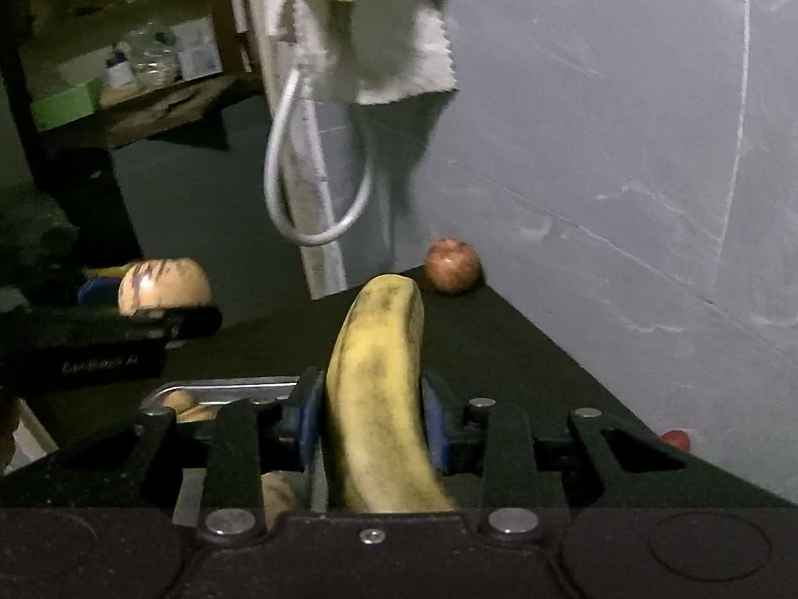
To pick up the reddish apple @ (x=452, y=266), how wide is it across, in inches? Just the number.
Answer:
2.7
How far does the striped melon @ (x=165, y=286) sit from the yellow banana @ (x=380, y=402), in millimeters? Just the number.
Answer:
176
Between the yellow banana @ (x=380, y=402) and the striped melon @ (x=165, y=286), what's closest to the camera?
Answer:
yellow banana
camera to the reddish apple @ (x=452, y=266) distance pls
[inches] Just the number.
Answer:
22.1
